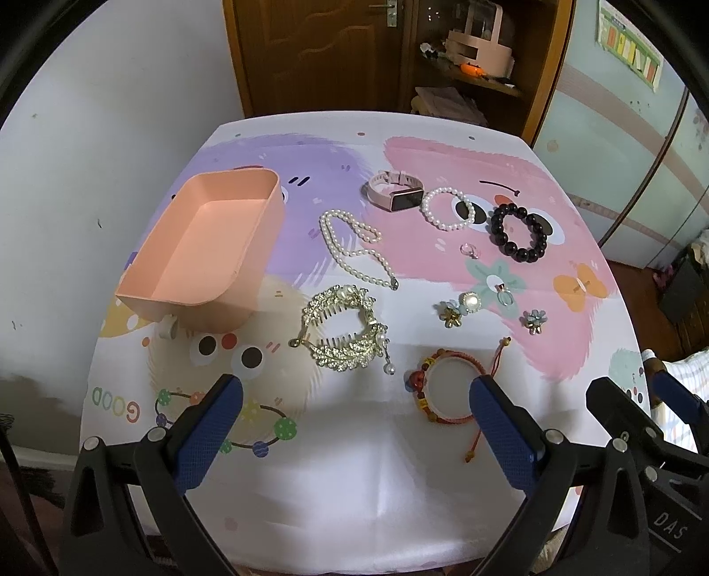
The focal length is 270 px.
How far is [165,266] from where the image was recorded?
9.88 inches

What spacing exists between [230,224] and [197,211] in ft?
0.217

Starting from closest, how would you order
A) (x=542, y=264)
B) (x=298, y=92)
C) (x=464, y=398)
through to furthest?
(x=464, y=398) → (x=542, y=264) → (x=298, y=92)

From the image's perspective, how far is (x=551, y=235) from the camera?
11.41 inches

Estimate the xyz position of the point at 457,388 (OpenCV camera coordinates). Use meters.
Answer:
(0.082, 0.069, 0.198)

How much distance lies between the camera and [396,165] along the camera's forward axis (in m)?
0.346

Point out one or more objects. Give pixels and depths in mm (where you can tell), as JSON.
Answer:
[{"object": "table", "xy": [355, 478], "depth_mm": 165}, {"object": "red cord bracelet", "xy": [443, 389]}, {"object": "empty pink box", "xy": [212, 248], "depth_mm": 266}, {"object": "gold hair comb", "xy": [342, 327], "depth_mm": 224}]

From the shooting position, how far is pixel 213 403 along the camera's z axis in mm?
81

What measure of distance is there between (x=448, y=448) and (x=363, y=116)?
535mm

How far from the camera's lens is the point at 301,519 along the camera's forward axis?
14.7 cm

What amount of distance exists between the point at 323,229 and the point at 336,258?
4.2cm

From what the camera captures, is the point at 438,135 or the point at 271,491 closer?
the point at 271,491

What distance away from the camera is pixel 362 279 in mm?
249

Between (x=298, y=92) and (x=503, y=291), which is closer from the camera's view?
(x=503, y=291)

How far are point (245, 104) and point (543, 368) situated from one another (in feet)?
5.610

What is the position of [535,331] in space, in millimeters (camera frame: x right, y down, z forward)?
(177, 30, 221)

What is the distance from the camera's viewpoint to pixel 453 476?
0.533ft

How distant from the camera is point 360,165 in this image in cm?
34.4
